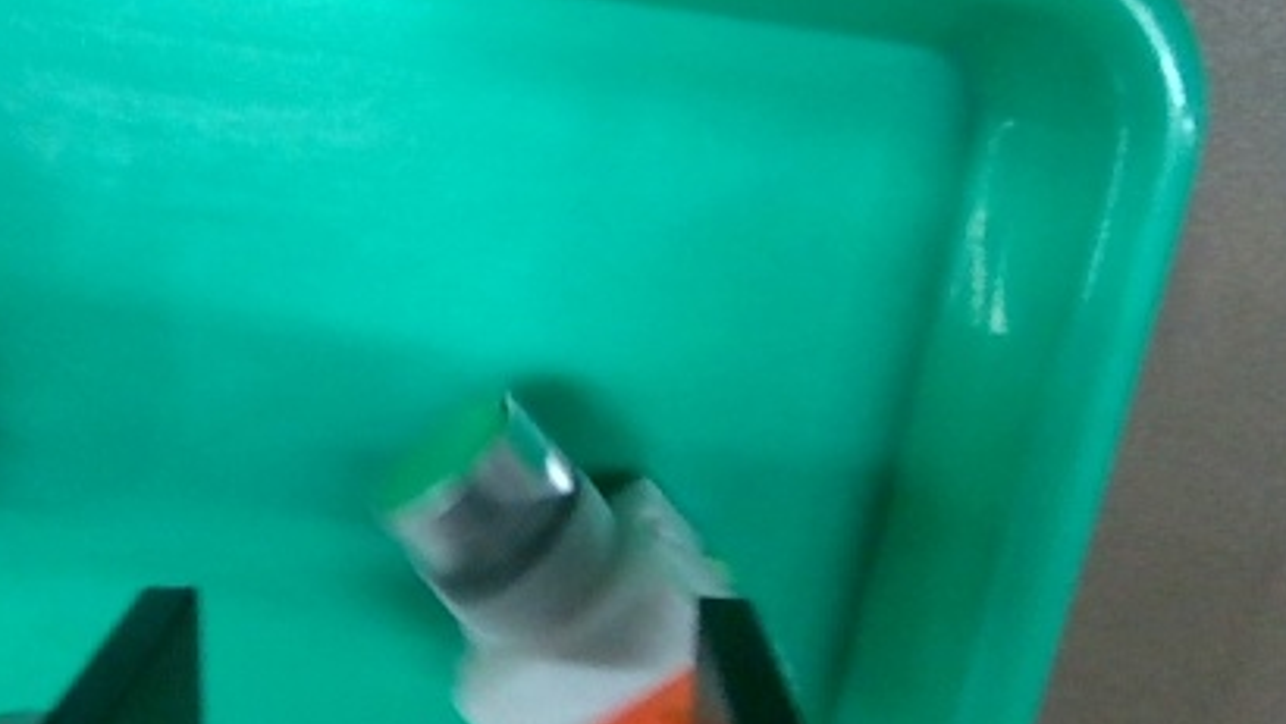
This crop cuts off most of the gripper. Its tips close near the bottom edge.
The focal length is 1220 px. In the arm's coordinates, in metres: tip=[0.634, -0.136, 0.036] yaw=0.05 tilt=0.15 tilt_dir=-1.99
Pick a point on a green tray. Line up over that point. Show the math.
Green tray: pixel (255, 130)
Spot straight below the gripper: (460, 623)
Offset right in the picture: about -0.031 m
Offset up in the picture: about 0.073 m
Picture right, in the arm's axes = (cos(yaw), sin(yaw)) = (cos(0.05), sin(0.05)) = (0.999, 0.050)
Picture up, in the arm's axes = (-sin(yaw), cos(yaw)) = (-0.050, 0.999)
Move = offset right * picture right + offset up * picture up = -0.031 * (0.999, 0.050) + 0.073 * (-0.050, 0.999) = (-0.035, 0.071) m
New position = tip + move = (0.634, -0.136) + (-0.035, 0.071) = (0.599, -0.065) m
Length of the move = sqrt((-0.035)^2 + 0.071^2) = 0.079 m
Lined up before moving (within 0.02 m)? 0.079 >= 0.02, so no
